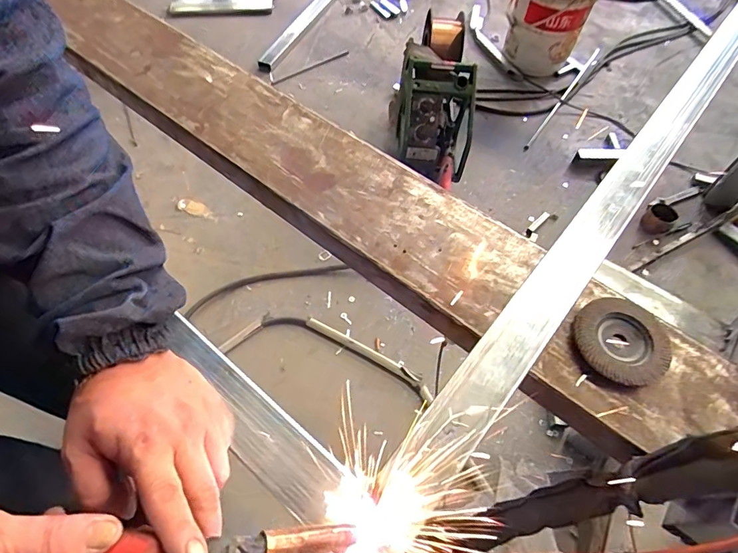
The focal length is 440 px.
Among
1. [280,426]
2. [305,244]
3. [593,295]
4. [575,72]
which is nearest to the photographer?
[280,426]

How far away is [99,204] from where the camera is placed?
1.001 feet

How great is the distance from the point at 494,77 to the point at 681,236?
1.027m

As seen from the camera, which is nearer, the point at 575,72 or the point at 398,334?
the point at 398,334

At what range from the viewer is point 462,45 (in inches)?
83.75

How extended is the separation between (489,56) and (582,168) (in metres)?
0.707

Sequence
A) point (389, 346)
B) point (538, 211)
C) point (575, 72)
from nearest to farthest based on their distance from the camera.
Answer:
1. point (389, 346)
2. point (538, 211)
3. point (575, 72)

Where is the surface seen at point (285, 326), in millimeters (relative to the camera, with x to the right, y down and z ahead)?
(-233, 138, 1218)

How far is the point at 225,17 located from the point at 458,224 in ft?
7.531

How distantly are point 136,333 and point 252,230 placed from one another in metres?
1.058

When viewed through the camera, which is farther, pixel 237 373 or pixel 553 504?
pixel 553 504

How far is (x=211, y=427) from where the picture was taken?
0.323m

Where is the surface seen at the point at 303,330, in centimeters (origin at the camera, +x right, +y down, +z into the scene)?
(-18.3, 14.9, 121.8)

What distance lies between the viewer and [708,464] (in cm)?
37.4

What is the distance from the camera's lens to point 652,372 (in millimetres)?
438

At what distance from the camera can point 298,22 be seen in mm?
2055

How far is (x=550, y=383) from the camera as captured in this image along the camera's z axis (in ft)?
1.458

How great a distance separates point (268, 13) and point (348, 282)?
153.0cm

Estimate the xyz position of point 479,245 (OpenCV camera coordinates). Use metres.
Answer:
(0.132, -0.037, 0.523)

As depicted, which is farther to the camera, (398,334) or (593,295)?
(398,334)

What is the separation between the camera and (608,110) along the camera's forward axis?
77.90 inches

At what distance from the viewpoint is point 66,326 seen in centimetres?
28.9

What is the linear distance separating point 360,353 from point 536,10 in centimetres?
149.1
